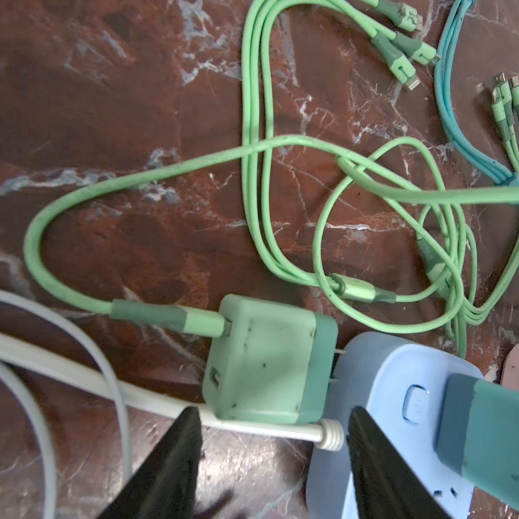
If the jaws kept going straight ahead, would they pass within 3 cm of the blue socket near (x=392, y=373)? Answer: No
If the jaws kept going straight ahead, would they pass within 2 cm of the green plug near (x=266, y=359)? Answer: Yes
Tell me the along-axis distance from the gripper's tips to the green plug near (x=266, y=359). Answer: Approx. 1.9 cm
